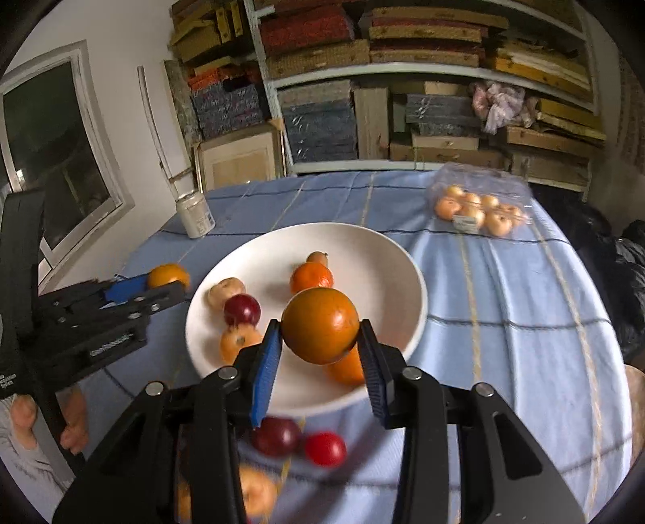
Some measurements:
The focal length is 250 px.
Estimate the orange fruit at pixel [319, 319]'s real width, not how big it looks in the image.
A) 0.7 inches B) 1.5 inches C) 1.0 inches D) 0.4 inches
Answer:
B)
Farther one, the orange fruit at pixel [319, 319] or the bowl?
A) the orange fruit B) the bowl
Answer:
B)
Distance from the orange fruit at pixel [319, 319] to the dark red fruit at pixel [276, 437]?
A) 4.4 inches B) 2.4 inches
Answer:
A)
